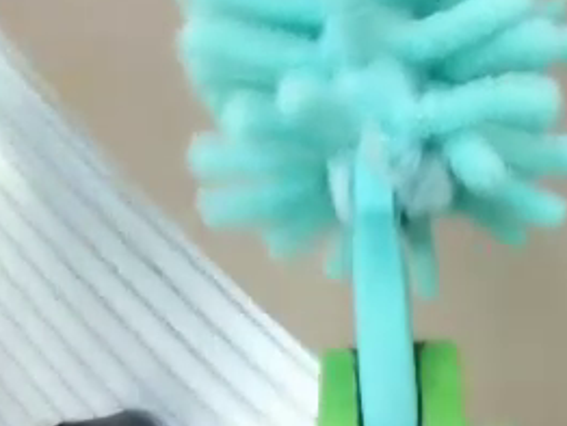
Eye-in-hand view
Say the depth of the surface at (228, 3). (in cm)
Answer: The depth is 14.1 centimetres.
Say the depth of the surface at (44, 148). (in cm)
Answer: Roughly 77.5 centimetres.
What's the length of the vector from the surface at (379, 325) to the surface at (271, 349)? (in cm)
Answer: I get 55.0 centimetres.
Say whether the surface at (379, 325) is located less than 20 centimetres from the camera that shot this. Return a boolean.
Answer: True
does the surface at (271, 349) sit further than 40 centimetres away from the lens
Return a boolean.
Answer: True
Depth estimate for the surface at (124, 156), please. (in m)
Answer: About 0.571 metres.
